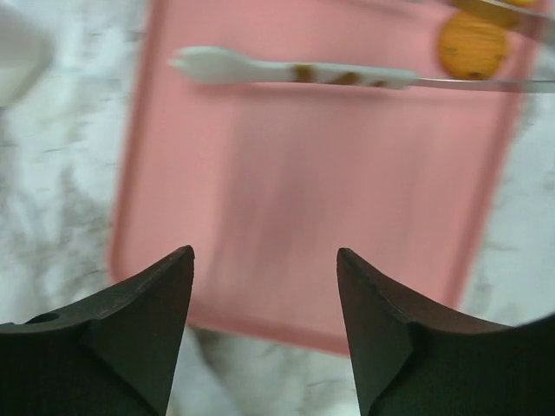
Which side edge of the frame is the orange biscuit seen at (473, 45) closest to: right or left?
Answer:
right
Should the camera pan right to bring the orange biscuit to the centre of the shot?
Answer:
yes
